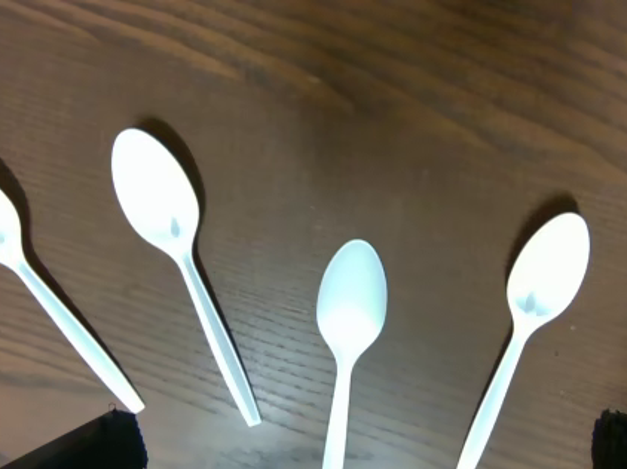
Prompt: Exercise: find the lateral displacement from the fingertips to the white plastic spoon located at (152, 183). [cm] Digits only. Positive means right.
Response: -10.5

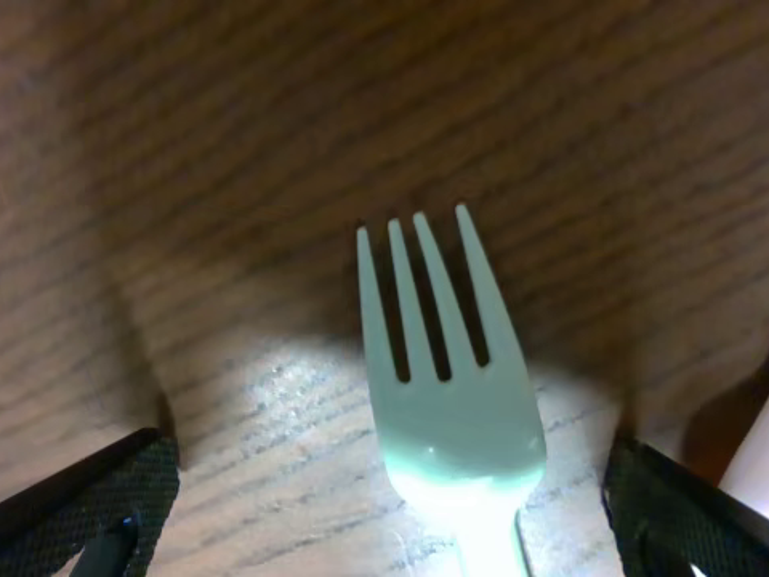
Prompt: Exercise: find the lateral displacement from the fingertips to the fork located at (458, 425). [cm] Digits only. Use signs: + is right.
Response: 1.1

